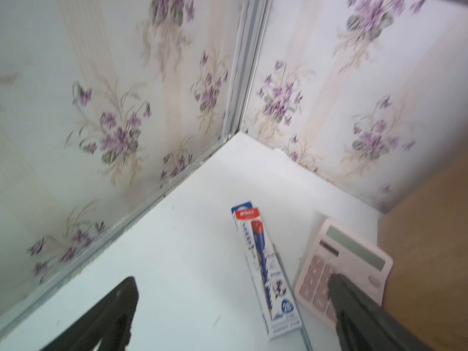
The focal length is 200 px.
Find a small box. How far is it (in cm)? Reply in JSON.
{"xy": [277, 302], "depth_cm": 27.9}
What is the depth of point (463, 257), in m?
0.223
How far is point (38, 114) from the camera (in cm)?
20.7
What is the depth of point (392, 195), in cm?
45.5
